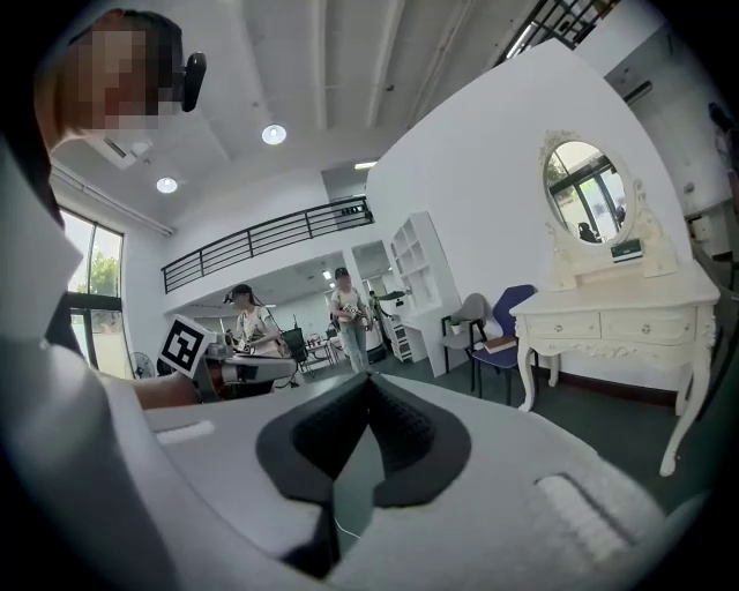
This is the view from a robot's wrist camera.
Q: Could you estimate how far point (508, 237) is from the camera?
A: 1.07 meters
Q: Compare the depth of point (431, 242) and point (237, 171); which is closer to the camera?
A: point (431, 242)
Q: What distance is point (262, 279) from the camera at?
A: 3.71 meters
